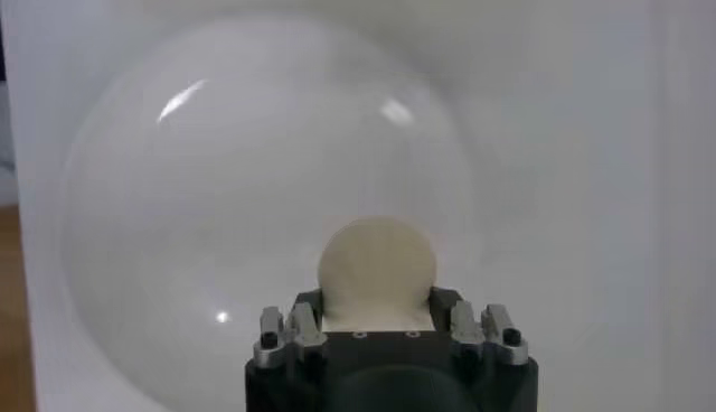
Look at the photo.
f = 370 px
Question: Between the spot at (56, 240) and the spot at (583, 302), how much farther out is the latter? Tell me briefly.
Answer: About 0.109 m further away.

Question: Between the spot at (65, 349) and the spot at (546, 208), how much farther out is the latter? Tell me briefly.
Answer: About 0.094 m further away.

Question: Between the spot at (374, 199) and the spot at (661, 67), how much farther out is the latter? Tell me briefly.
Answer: About 0.077 m further away.

